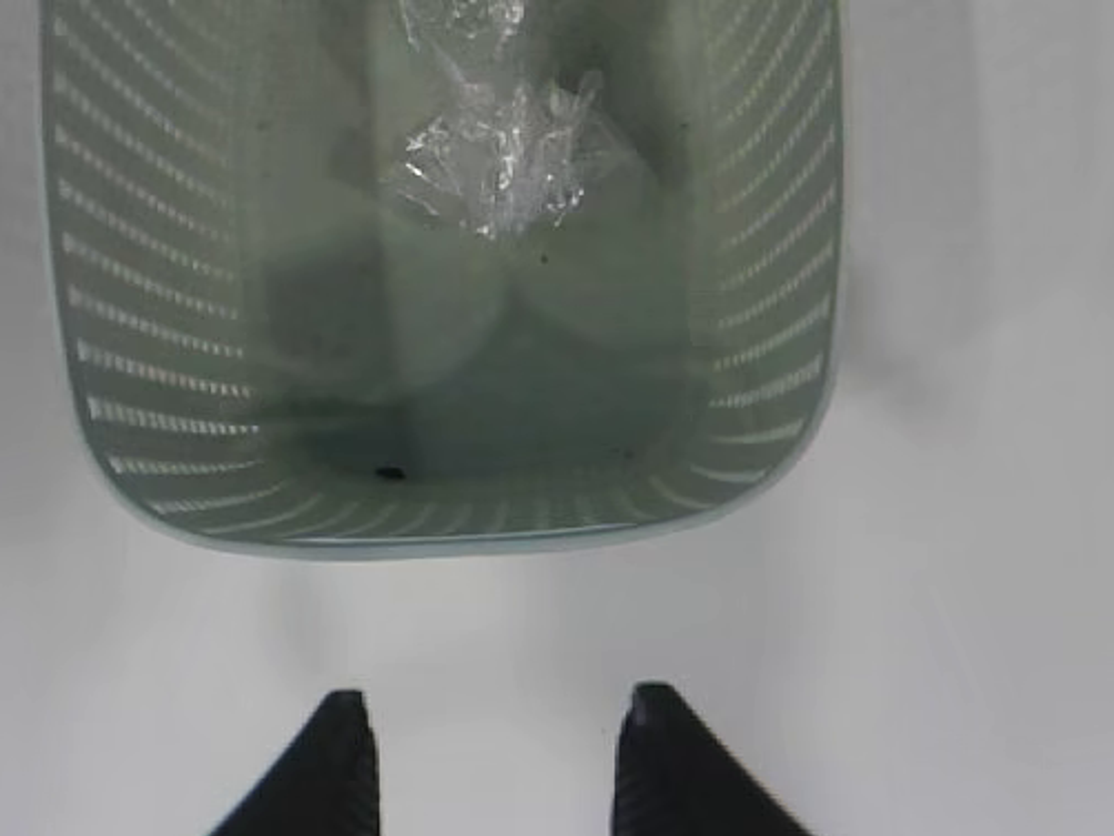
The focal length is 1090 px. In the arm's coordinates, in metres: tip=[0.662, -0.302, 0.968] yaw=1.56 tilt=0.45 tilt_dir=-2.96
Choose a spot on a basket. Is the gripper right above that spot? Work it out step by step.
Basket: pixel (453, 531)
Spot straight below the gripper: (536, 594)
Offset right in the image ≈ -0.014 m
Offset up in the image ≈ 0.019 m
Image right, in the arm's axes = (cos(yaw), sin(yaw)) = (cos(1.56), sin(1.56)) = (0.011, 1.000)
Image up, in the arm's axes = (-sin(yaw), cos(yaw)) = (-1.000, 0.011)
Move = offset right * image right + offset up * image up = -0.014 * (0.011, 1.000) + 0.019 * (-1.000, 0.011) = (-0.019, -0.014) m
Goal = tip + move = (0.662, -0.302) + (-0.019, -0.014) = (0.643, -0.316) m
Distance to move = sqrt((-0.019)^2 + (-0.014)^2) = 0.024 m
Lined up (within 0.02 m)? 0.024 >= 0.02, so no
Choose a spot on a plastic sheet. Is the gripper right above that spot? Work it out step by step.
Plastic sheet: pixel (495, 145)
Spot straight below the gripper: (536, 594)
Offset right in the image ≈ -0.008 m
Offset up in the image ≈ 0.112 m
Image right, in the arm's axes = (cos(yaw), sin(yaw)) = (cos(1.56), sin(1.56)) = (0.011, 1.000)
Image up, in the arm's axes = (-sin(yaw), cos(yaw)) = (-1.000, 0.011)
Move = offset right * image right + offset up * image up = -0.008 * (0.011, 1.000) + 0.112 * (-1.000, 0.011) = (-0.112, -0.007) m
Goal = tip + move = (0.662, -0.302) + (-0.112, -0.007) = (0.550, -0.309) m
Distance to move = sqrt((-0.112)^2 + (-0.007)^2) = 0.112 m
Lined up (within 0.02 m)? 0.112 >= 0.02, so no
